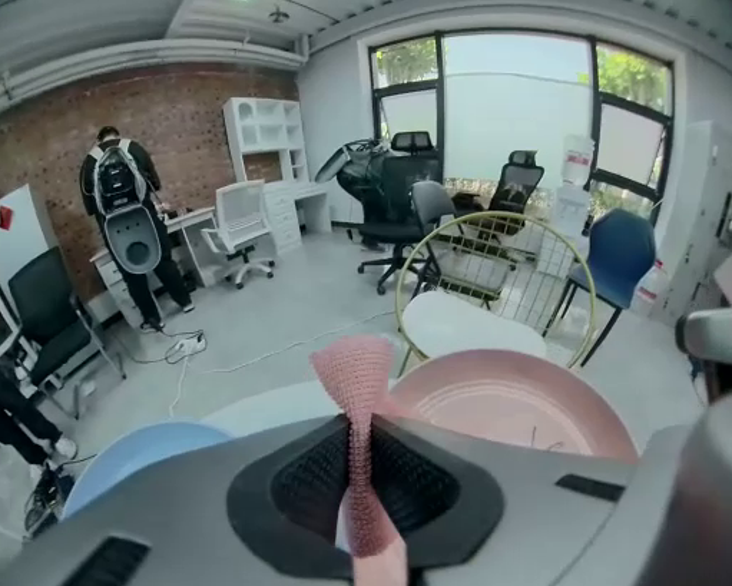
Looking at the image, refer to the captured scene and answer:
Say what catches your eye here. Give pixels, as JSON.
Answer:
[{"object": "pink cloth", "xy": [357, 367]}]

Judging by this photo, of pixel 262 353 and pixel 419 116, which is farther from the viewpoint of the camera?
pixel 419 116

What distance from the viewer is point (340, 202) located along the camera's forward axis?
3.021 metres

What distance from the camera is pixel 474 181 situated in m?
2.295

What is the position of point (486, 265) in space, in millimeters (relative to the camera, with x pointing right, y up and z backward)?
(634, 149, -1069)

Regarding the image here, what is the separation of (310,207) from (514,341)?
314.0 cm

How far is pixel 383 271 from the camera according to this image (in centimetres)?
194.8

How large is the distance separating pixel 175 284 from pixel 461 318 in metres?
1.972

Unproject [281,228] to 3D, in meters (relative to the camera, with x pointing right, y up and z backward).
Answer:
(-0.974, 0.760, -2.376)

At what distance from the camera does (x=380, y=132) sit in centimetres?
265.3

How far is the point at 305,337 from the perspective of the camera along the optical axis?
1.278 meters

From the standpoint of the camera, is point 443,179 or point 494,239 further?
point 443,179

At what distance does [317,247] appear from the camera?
257.1 cm

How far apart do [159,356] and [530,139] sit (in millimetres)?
3829

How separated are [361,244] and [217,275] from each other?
5.391 ft

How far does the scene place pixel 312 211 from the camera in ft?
10.046

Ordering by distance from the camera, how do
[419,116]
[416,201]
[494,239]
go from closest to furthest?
[416,201] < [494,239] < [419,116]

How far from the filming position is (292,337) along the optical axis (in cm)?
128.1
